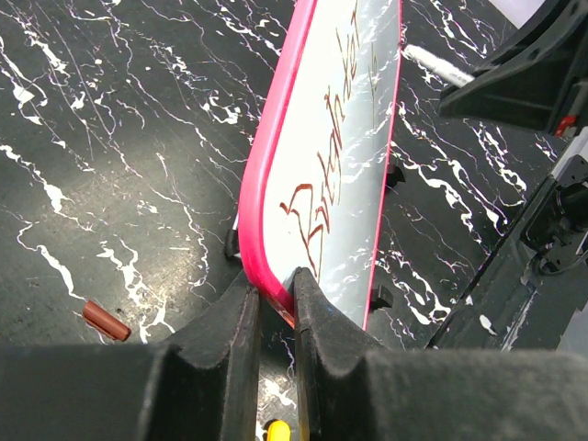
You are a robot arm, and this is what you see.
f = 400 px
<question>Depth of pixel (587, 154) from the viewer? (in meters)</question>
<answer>0.609</answer>
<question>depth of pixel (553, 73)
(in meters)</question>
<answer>0.266</answer>
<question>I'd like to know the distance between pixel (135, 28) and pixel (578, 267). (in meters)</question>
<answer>0.613</answer>
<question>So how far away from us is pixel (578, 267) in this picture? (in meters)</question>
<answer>0.518</answer>
